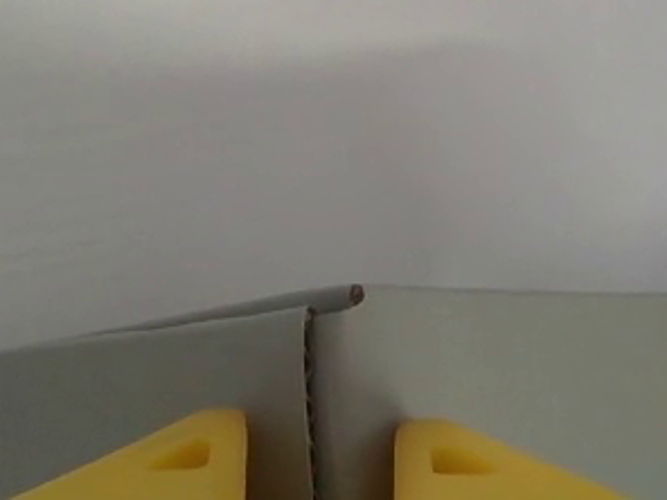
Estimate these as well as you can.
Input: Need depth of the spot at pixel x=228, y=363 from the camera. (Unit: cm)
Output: Close to 8.9 cm.
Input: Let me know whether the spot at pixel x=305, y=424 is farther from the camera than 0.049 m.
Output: Yes
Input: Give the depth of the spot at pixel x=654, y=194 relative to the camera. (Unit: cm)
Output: It's roughly 46.9 cm from the lens.
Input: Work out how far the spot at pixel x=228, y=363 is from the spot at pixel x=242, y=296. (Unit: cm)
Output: roughly 13.0 cm
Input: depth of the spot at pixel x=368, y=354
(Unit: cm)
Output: About 8.5 cm from the camera.
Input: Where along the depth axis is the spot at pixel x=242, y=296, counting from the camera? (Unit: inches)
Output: About 8.6 in from the camera.
